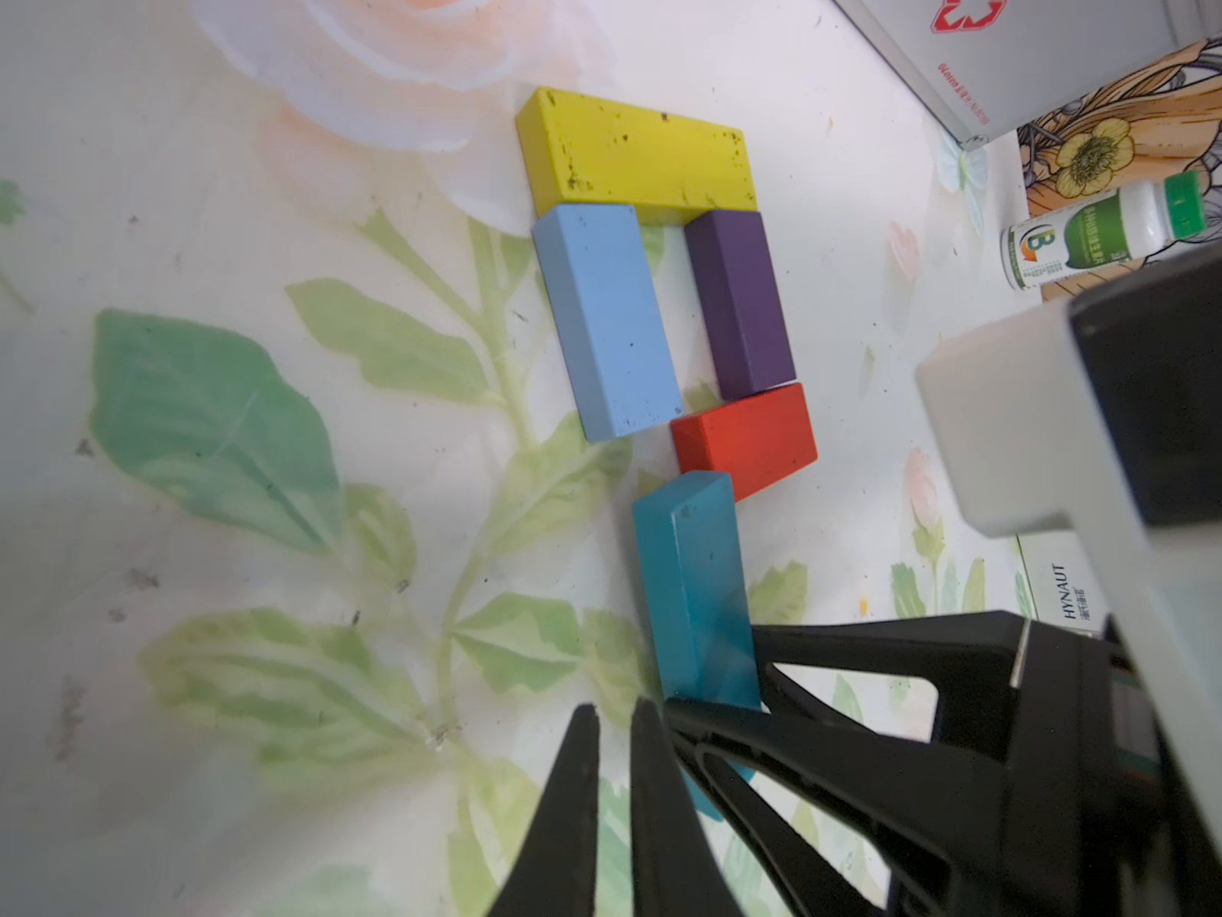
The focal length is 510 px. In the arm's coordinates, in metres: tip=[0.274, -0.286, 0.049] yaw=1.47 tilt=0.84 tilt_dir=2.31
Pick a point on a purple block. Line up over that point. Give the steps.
Purple block: pixel (725, 237)
Going straight down, the gripper lands at: (515, 674)
Error right in the picture ≈ 0.071 m
Error up in the picture ≈ 0.127 m
Picture right, in the arm's axes = (cos(yaw), sin(yaw)) = (cos(1.47), sin(1.47)) = (0.101, 0.995)
Picture up, in the arm's axes = (-sin(yaw), cos(yaw)) = (-0.995, 0.101)
Move = error right × picture right + error up × picture up = 0.071 × (0.101, 0.995) + 0.127 × (-0.995, 0.101) = (-0.119, 0.083) m
Goal = tip + move = (0.274, -0.286) + (-0.119, 0.083) = (0.155, -0.203) m
Distance to move = √((-0.119)² + 0.083²) = 0.145 m
Lined up before the move (within 0.02 m)? 0.145 ≥ 0.02, so no
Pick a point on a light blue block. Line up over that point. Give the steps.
Light blue block: pixel (587, 237)
Going straight down, the gripper lands at: (515, 674)
Error right in the picture ≈ 0.013 m
Error up in the picture ≈ 0.109 m
Picture right, in the arm's axes = (cos(yaw), sin(yaw)) = (cos(1.47), sin(1.47)) = (0.101, 0.995)
Picture up, in the arm's axes = (-sin(yaw), cos(yaw)) = (-0.995, 0.101)
Move = error right × picture right + error up × picture up = 0.013 × (0.101, 0.995) + 0.109 × (-0.995, 0.101) = (-0.107, 0.024) m
Goal = tip + move = (0.274, -0.286) + (-0.107, 0.024) = (0.167, -0.262) m
Distance to move = √((-0.107)² + 0.024²) = 0.110 m
Lined up before the move (within 0.02 m)? 0.110 ≥ 0.02, so no
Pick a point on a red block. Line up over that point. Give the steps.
Red block: pixel (751, 437)
Going straight down, the gripper lands at: (515, 674)
Error right in the picture ≈ 0.080 m
Error up in the picture ≈ 0.061 m
Picture right, in the arm's axes = (cos(yaw), sin(yaw)) = (cos(1.47), sin(1.47)) = (0.101, 0.995)
Picture up, in the arm's axes = (-sin(yaw), cos(yaw)) = (-0.995, 0.101)
Move = error right × picture right + error up × picture up = 0.080 × (0.101, 0.995) + 0.061 × (-0.995, 0.101) = (-0.053, 0.086) m
Goal = tip + move = (0.274, -0.286) + (-0.053, 0.086) = (0.221, -0.200) m
Distance to move = √((-0.053)² + 0.086²) = 0.101 m
Lined up before the move (within 0.02 m)? 0.101 ≥ 0.02, so no
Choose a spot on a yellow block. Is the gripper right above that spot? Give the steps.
Yellow block: pixel (602, 150)
Going straight down, the gripper lands at: (515, 674)
Error right in the picture ≈ 0.018 m
Error up in the picture ≈ 0.136 m
Picture right, in the arm's axes = (cos(yaw), sin(yaw)) = (cos(1.47), sin(1.47)) = (0.101, 0.995)
Picture up, in the arm's axes = (-sin(yaw), cos(yaw)) = (-0.995, 0.101)
Move = error right × picture right + error up × picture up = 0.018 × (0.101, 0.995) + 0.136 × (-0.995, 0.101) = (-0.134, 0.032) m
Goal = tip + move = (0.274, -0.286) + (-0.134, 0.032) = (0.140, -0.254) m
Distance to move = √((-0.134)² + 0.032²) = 0.138 m
Lined up (within 0.02 m)? 0.138 ≥ 0.02, so no
